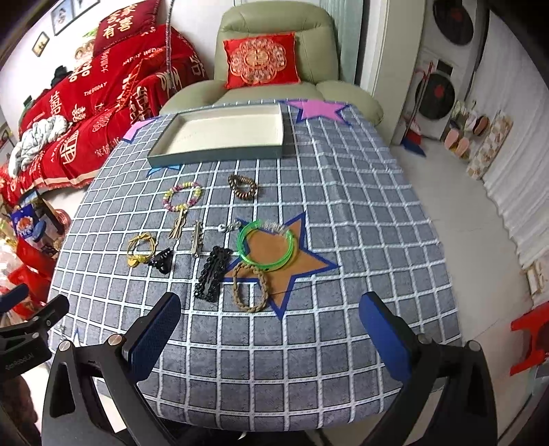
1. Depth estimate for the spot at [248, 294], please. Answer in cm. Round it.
26 cm
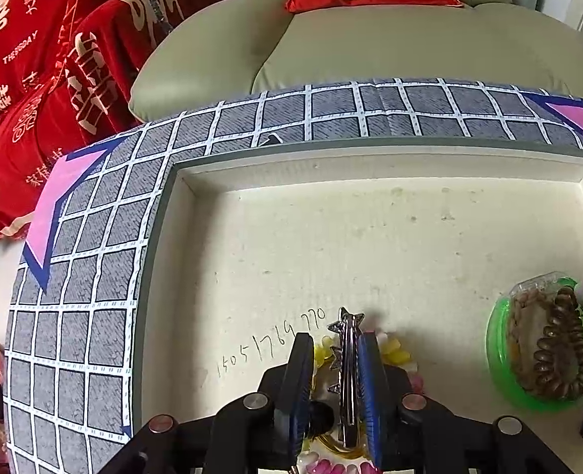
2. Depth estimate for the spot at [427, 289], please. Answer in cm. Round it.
15 cm
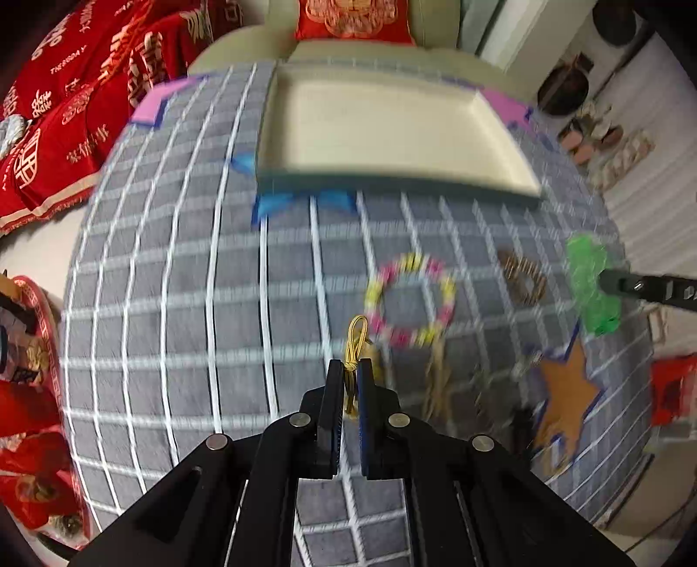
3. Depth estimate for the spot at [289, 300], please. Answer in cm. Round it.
18 cm
